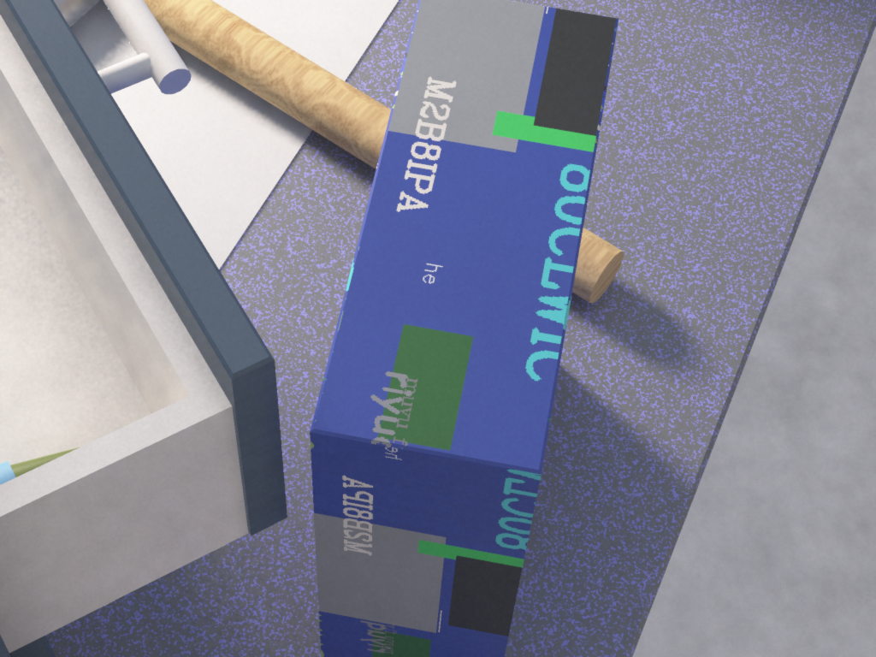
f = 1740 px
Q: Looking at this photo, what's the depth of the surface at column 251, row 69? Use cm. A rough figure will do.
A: 75cm
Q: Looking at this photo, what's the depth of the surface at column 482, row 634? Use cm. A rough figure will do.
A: 54cm
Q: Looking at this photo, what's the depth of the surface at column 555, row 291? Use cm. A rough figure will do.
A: 47cm
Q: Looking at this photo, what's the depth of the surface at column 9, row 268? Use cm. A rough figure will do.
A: 55cm
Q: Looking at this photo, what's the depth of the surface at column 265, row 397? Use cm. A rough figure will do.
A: 45cm
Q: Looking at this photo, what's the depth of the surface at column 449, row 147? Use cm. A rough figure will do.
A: 50cm
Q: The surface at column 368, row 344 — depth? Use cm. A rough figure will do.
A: 46cm
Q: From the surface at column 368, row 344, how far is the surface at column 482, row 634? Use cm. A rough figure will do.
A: 13cm
